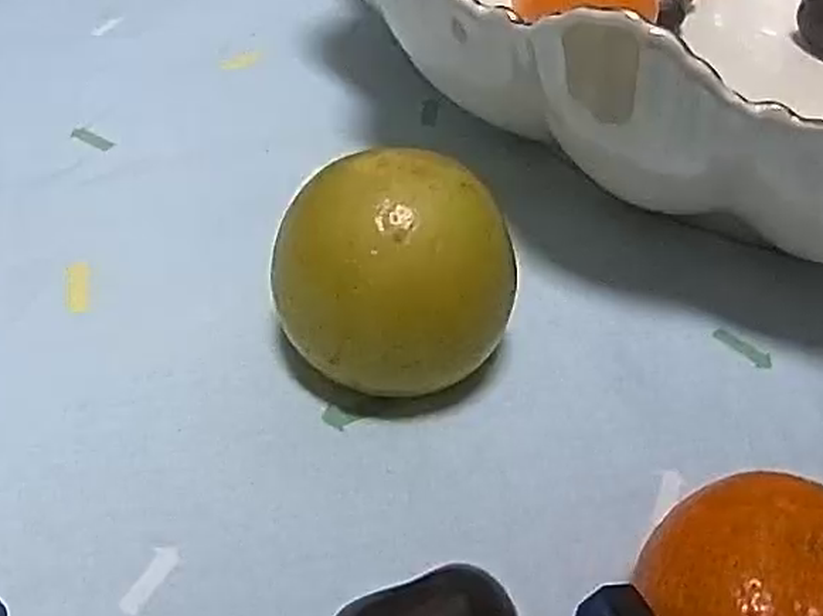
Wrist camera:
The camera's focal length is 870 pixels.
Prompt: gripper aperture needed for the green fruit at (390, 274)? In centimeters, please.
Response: Looks like 5 centimeters.

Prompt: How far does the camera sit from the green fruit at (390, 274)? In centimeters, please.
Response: Approximately 15 centimeters.

